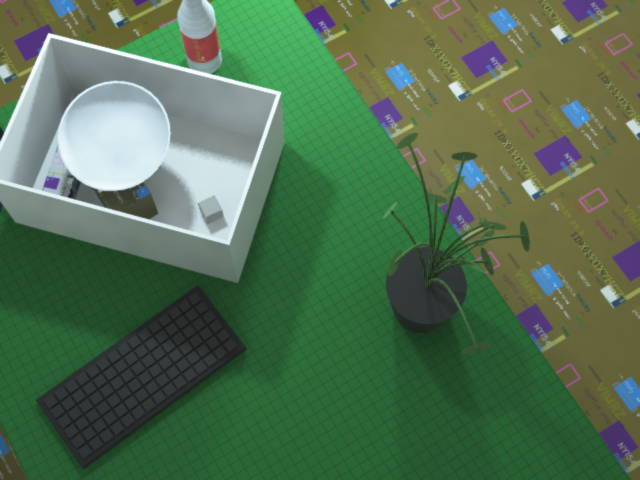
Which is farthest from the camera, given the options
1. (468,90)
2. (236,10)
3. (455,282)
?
(468,90)

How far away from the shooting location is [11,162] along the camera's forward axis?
1595 millimetres

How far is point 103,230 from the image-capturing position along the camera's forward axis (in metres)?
1.594

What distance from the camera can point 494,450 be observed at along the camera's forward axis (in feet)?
5.097

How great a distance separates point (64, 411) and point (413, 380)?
1.743ft

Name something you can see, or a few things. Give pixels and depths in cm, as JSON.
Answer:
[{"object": "keyboard", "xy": [140, 376], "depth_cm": 157.6}]

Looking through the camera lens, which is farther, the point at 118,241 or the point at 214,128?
the point at 214,128

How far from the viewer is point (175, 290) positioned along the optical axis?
5.395ft

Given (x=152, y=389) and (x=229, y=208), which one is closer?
(x=152, y=389)

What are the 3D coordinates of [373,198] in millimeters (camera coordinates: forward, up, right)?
(1703, 68, 88)

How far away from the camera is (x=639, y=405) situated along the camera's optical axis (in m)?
2.237

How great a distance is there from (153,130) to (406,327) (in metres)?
0.502

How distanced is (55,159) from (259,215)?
0.344 meters

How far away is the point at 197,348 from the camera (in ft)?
5.225

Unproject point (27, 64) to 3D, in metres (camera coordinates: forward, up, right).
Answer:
(2.542, 0.431, -0.719)

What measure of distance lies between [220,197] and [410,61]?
100.2 cm

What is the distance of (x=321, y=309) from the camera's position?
1633mm

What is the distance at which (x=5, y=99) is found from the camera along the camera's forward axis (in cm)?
250.6
